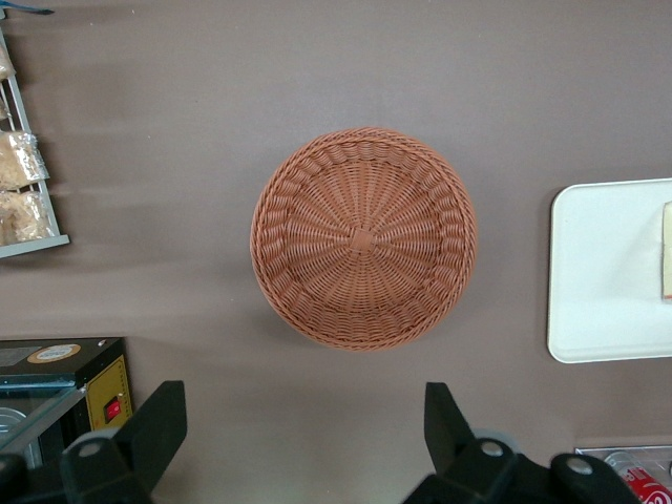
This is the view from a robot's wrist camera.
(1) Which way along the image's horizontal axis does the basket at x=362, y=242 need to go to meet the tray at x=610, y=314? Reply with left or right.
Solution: right
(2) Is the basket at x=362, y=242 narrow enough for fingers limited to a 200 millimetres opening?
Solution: nope
